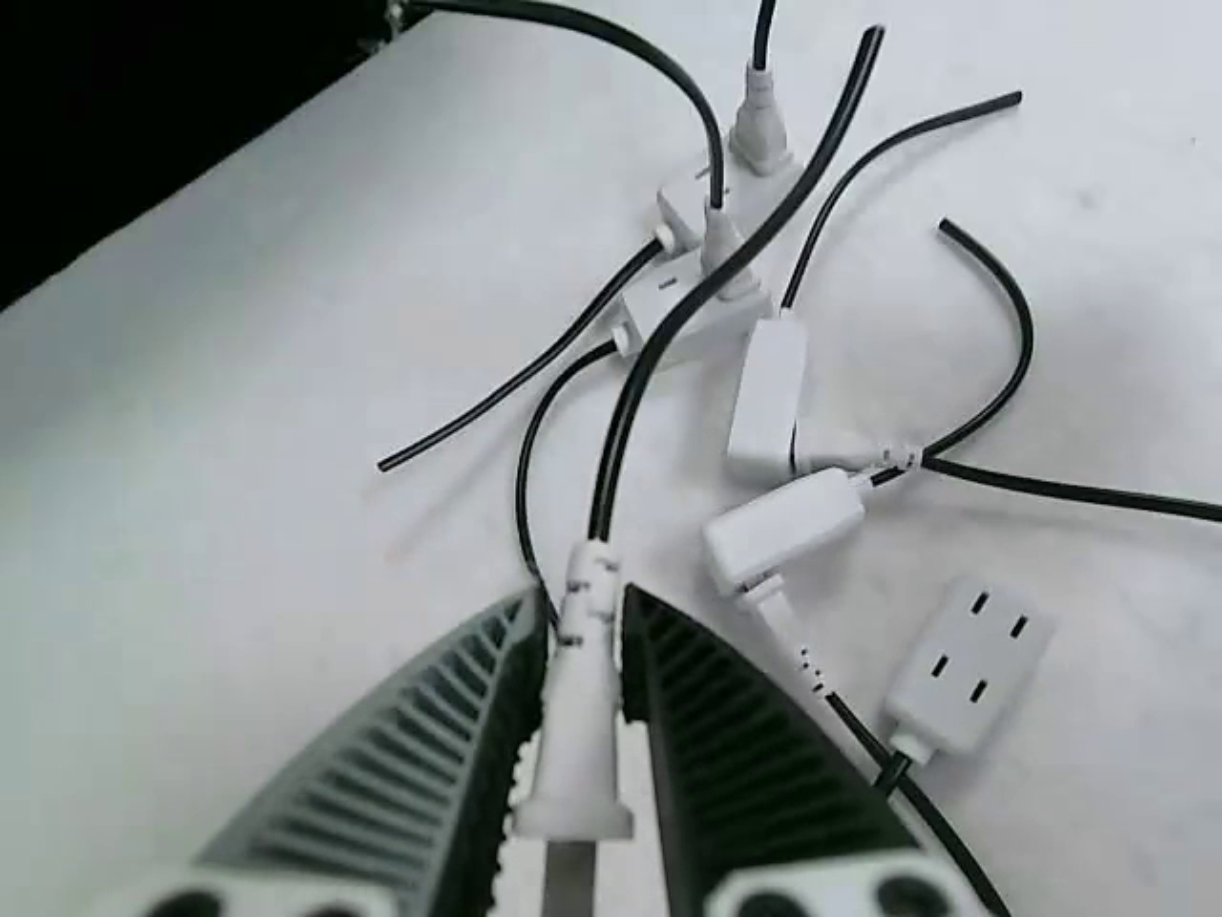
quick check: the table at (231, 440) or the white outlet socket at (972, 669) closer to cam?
white outlet socket
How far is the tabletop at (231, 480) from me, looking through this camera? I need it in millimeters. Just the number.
343
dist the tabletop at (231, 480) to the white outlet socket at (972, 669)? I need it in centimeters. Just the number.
28
